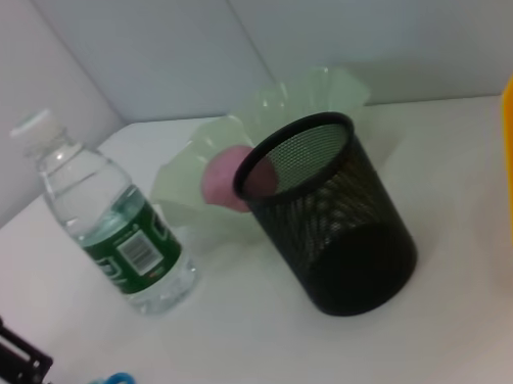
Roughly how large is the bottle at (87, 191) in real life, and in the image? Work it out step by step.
Real size ≈ 17.7 cm
Edges: (29, 118), (176, 303)
Apparent size = √((176 − 29)² + (303 − 118)²) = 236 px
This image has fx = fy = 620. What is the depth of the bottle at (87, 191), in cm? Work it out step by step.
Distance from the camera = focal length × real size / apparent size = 620 × 17.7 / 236 = 46.5 cm
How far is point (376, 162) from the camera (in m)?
0.520
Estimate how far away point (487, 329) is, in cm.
32.8
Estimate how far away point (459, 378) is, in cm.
31.2
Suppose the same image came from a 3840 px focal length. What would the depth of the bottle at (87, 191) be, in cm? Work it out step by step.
Distance from the camera = focal length × real size / apparent size = 3840 × 17.7 / 236 = 288.0 cm
